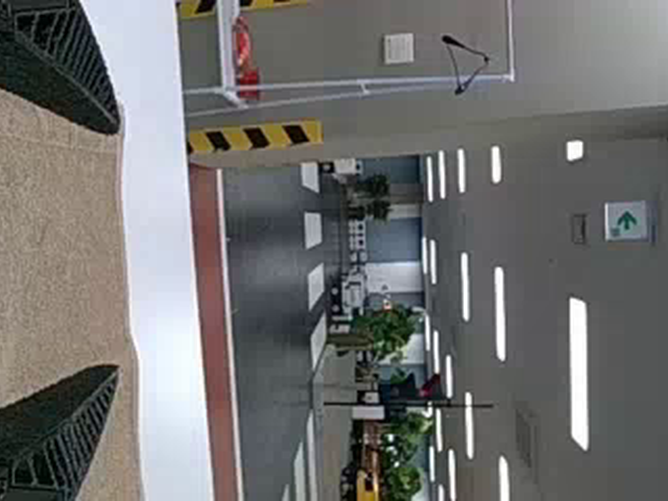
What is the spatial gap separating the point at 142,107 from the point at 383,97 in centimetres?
170.9

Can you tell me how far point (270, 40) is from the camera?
6.664 feet

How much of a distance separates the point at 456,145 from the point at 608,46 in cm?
81.1

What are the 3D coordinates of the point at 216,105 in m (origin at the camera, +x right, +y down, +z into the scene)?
(-0.544, -0.667, 2.034)

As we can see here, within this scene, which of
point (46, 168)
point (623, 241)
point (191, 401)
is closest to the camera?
point (46, 168)

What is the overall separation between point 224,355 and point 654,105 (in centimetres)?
262.1

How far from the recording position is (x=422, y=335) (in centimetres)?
831.2

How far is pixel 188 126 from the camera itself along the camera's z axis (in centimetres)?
207.8

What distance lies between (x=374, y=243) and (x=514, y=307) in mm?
3480

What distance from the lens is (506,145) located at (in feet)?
8.649

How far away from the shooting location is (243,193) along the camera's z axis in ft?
11.795

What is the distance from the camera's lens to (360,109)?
6.613 feet

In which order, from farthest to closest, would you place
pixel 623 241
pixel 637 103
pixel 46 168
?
pixel 623 241
pixel 637 103
pixel 46 168

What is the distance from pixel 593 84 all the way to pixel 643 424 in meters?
2.281

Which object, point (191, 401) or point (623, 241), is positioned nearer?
point (191, 401)

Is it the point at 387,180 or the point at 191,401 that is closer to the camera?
the point at 191,401

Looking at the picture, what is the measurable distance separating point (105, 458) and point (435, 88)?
1.948 meters

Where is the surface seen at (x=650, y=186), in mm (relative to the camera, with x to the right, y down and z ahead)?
(1891, -384, 2848)

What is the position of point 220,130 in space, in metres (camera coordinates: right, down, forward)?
(-0.534, -0.561, 2.073)

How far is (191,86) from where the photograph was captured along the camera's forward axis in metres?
2.063

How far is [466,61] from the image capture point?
195.4 cm

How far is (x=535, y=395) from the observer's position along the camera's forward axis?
4983mm

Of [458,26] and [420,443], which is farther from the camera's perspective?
[420,443]
